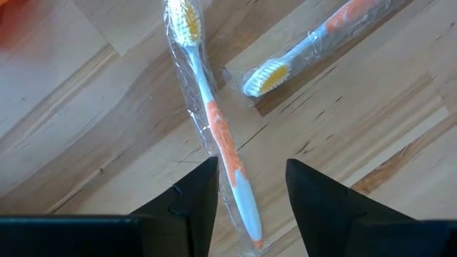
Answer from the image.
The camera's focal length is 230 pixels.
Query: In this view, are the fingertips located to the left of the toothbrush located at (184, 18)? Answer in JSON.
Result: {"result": false}
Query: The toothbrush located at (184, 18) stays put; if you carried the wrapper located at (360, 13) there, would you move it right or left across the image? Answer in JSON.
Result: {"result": "left"}
